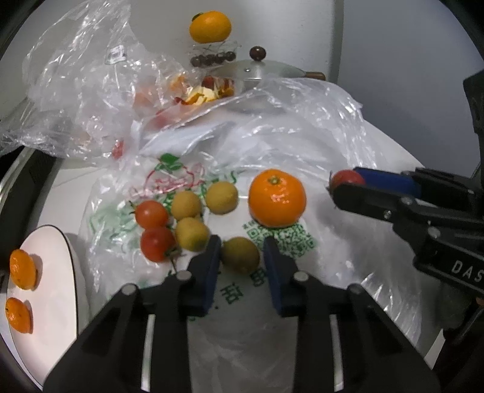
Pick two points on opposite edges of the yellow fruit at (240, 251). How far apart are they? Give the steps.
Actual size ≈ 2.4 cm
Opposite edges: (240, 236), (240, 273)
Size in pixels = 273 − 236 = 37 px
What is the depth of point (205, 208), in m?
0.16
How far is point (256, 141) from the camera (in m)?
0.17
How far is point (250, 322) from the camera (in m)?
0.10
